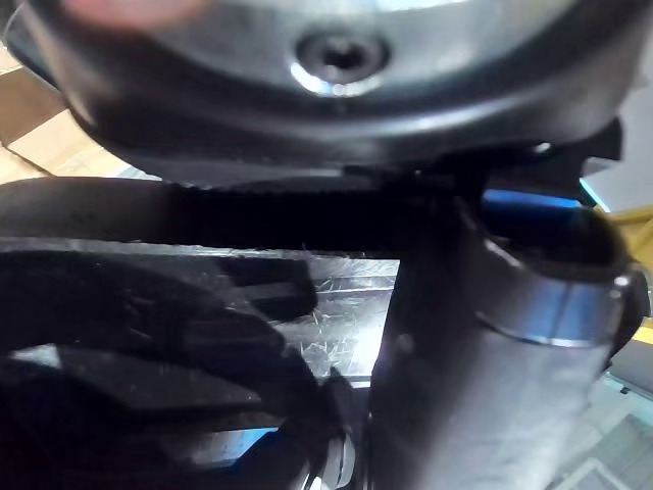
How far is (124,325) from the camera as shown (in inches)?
5.10

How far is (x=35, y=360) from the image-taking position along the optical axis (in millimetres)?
128

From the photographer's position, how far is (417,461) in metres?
0.06

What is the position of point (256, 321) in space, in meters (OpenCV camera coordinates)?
(-0.036, 0.025, 0.130)

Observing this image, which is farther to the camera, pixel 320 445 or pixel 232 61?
pixel 320 445

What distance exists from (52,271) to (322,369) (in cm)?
11.3

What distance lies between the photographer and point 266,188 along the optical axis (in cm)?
6.5

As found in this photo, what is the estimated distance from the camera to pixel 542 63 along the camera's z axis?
4.2cm

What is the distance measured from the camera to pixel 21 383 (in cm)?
12.7

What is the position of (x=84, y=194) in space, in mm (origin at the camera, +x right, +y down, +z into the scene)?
(-77, -20, 92)

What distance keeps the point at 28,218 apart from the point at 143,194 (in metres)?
0.03

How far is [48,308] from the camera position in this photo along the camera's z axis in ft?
0.40

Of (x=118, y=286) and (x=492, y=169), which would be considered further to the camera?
(x=118, y=286)

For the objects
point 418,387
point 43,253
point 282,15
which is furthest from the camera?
point 43,253

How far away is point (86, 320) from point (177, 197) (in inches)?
3.16

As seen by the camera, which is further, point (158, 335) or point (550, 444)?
point (158, 335)

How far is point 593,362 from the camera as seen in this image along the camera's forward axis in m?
0.05

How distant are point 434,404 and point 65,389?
16.4cm

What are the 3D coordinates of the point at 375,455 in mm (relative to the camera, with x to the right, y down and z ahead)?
(9, 48, 76)

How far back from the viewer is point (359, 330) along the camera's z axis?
130mm

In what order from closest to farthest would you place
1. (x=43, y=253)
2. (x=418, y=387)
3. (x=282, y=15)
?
(x=282, y=15), (x=418, y=387), (x=43, y=253)

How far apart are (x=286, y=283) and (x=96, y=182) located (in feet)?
0.22
